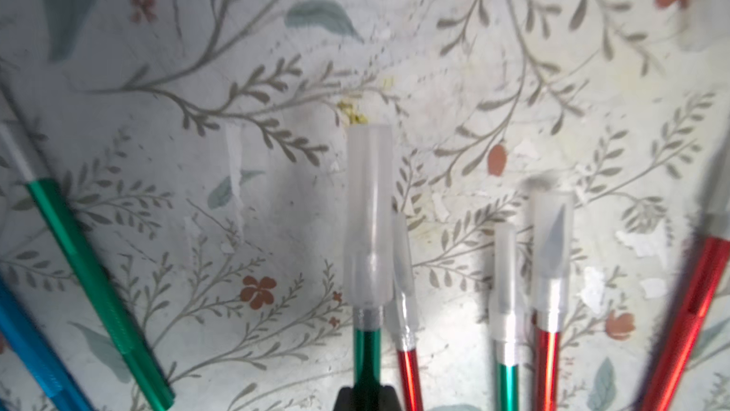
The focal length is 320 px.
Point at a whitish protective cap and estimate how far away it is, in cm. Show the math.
Pixel: (551, 203)
Edge pixels: (551, 331), (553, 191)
Size in the image = sqrt((553 - 551)**2 + (331 - 191)**2) = 140 px
Physical size ~ 5.1 cm
Depth = focal length * physical size / size in the image = 320 * 5.1 / 140 = 11.7 cm
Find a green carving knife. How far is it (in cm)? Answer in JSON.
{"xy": [38, 179], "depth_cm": 11.4}
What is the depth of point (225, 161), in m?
0.117
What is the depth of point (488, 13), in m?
0.109
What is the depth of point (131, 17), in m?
0.109
